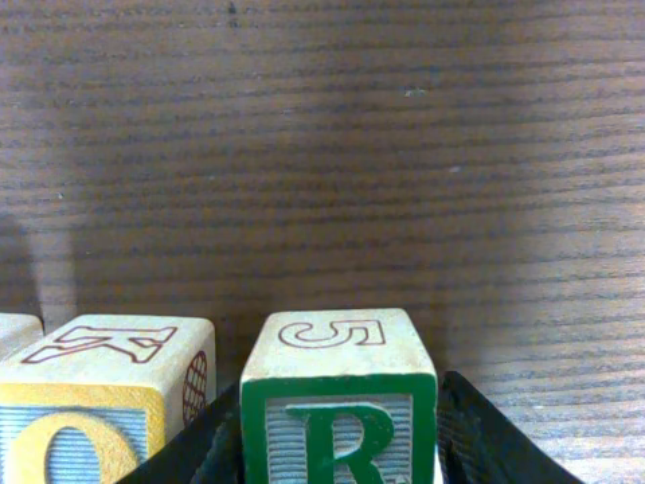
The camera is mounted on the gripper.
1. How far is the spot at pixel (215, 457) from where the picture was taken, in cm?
6.6
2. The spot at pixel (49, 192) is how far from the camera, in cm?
9.2
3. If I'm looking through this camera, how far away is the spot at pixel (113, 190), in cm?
9.1
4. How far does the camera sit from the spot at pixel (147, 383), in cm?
6.7
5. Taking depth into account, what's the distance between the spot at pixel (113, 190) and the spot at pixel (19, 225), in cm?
2.1
